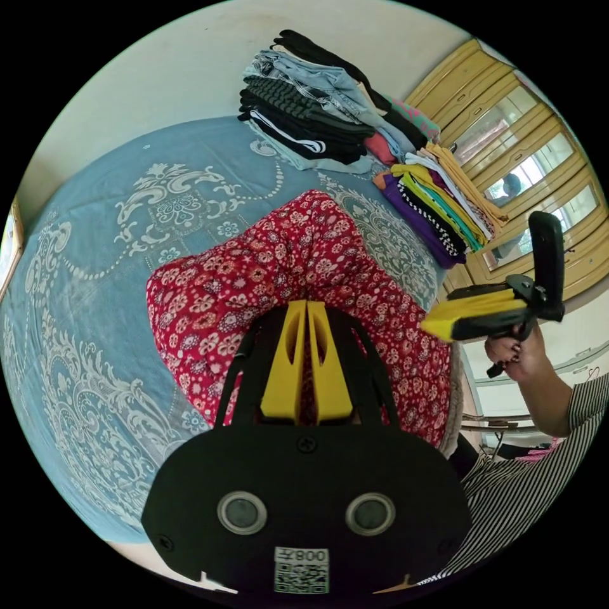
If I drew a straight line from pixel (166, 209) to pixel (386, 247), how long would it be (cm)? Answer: Somewhere around 58.2 cm.
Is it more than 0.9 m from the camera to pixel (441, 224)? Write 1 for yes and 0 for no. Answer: 0
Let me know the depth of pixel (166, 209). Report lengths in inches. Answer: That's 11.0 in.
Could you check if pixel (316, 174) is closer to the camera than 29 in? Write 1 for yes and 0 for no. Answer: 1
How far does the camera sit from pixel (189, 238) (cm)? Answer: I'd say 28.8 cm.
